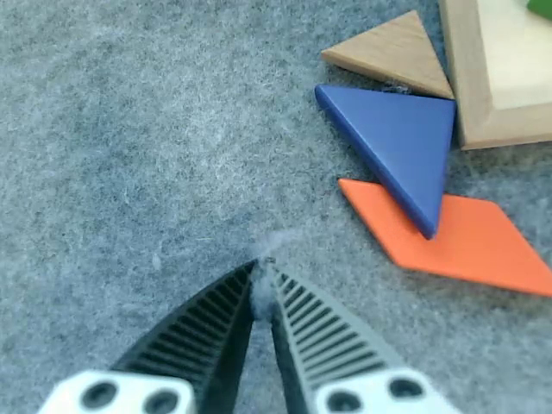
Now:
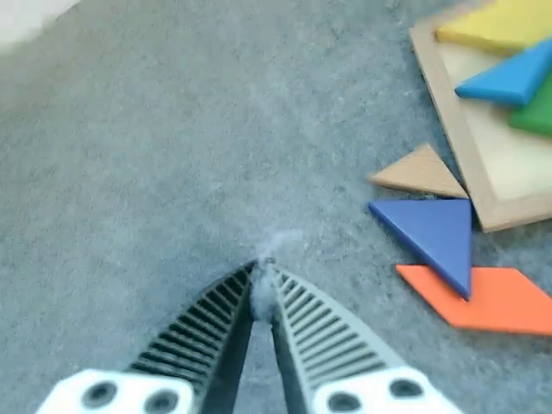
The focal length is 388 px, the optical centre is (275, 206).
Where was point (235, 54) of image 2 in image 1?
out of view
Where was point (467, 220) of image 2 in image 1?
[447, 130]
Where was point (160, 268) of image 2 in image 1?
[11, 144]
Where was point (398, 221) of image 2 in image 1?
[355, 119]
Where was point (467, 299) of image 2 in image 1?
[430, 237]
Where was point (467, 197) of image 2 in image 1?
[451, 98]
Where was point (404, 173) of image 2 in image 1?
[372, 50]
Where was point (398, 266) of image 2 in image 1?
[340, 181]
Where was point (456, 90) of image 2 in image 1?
out of view
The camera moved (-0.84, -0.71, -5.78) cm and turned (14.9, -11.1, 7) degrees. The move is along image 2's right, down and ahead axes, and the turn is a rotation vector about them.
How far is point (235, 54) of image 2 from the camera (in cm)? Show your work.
Match in image 1: out of view, so can't triangulate
Depth by eye ≈ 29.0 cm
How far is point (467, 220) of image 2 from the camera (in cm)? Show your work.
Match in image 1: (447, 130)
Lens distortion: small
Without the rotation = (447, 130) rotated by (-14.9, 11.1, -7) degrees = (535, 202)
Parallax in x = 535 - 467 = 68 px
Pixels from centre = 535 - 275 = 260 px
Depth = (focal length * move right - pixels from centre * move ahead) / parallax = (388 * (-0.84) - 260 * (-5.78)) / 68 = (-325.92 - (-1502.8)) / 68 = 1176.88 / 68 = 17.3 cm
